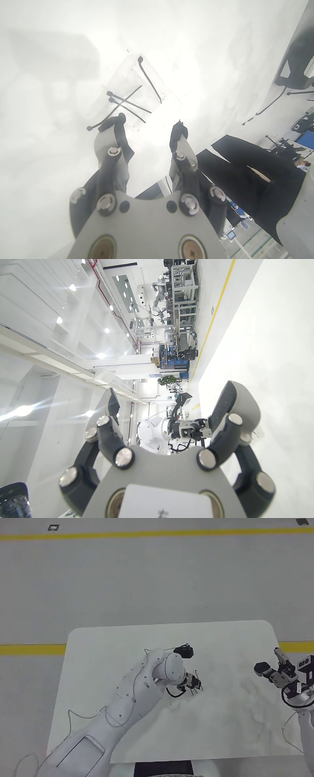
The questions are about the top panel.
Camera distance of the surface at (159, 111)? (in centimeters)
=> 20.5
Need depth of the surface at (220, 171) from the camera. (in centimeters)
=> 63.3
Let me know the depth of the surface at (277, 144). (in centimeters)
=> 331.0
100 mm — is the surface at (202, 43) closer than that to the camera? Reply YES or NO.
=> NO
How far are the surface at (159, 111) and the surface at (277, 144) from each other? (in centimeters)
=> 494.5
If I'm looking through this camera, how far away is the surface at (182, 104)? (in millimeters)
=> 223
